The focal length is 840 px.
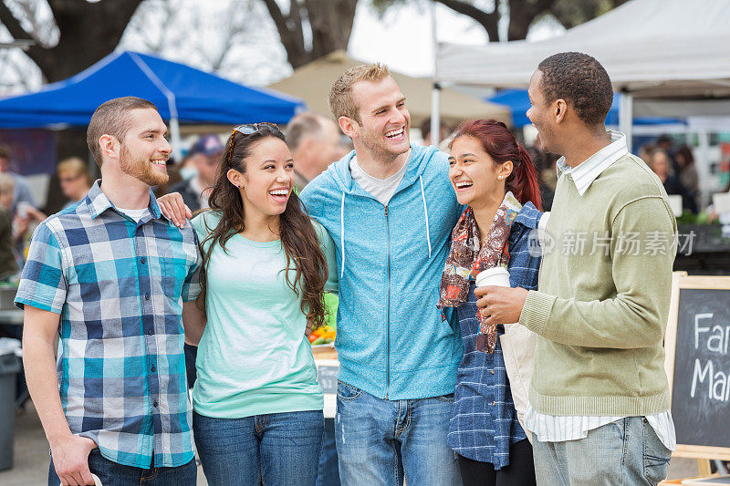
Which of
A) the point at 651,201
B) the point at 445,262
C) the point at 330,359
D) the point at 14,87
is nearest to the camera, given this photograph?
the point at 651,201

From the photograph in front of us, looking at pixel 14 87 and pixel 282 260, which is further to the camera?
pixel 14 87

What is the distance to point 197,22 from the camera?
3209cm

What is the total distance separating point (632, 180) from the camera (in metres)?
2.28

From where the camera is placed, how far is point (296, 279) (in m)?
3.02

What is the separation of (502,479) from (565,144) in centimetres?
118

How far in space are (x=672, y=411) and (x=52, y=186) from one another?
11.7m

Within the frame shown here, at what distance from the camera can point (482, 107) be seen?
548 inches

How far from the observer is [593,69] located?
7.79 feet

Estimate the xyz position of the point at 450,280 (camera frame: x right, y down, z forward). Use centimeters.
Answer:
(30, 13, 293)

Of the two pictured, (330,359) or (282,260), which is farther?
(330,359)

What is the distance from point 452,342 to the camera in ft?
10.2

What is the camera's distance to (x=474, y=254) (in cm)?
294

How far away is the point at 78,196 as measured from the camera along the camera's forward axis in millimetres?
8367

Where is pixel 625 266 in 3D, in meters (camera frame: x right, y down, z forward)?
(0.70, 0.06, 2.25)

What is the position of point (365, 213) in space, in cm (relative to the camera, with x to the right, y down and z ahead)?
(0, -11, 322)

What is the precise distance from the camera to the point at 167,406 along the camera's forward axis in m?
2.84

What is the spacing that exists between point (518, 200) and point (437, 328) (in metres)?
0.55

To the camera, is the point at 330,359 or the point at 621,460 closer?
the point at 621,460

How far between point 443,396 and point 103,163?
146 cm

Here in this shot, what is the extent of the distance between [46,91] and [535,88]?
24.5 ft

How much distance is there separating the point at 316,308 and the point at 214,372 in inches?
17.2

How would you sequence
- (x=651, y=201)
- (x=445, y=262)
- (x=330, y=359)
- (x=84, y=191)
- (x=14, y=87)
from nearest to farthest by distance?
(x=651, y=201) < (x=445, y=262) < (x=330, y=359) < (x=84, y=191) < (x=14, y=87)
